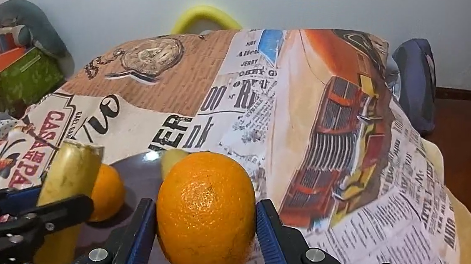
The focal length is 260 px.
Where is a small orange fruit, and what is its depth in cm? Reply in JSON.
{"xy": [205, 206], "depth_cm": 10.3}
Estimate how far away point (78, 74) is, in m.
0.507
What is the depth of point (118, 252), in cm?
7.9
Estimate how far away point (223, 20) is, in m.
1.115
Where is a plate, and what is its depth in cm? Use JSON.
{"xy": [138, 171], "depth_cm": 31.1}
